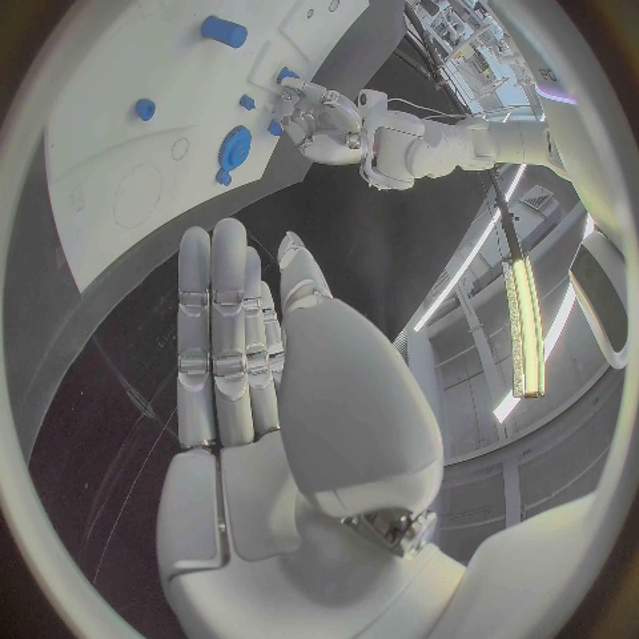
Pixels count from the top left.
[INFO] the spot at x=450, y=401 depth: 2.13 m
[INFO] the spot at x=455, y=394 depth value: 2.11 m
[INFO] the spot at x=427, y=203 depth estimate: 0.92 m
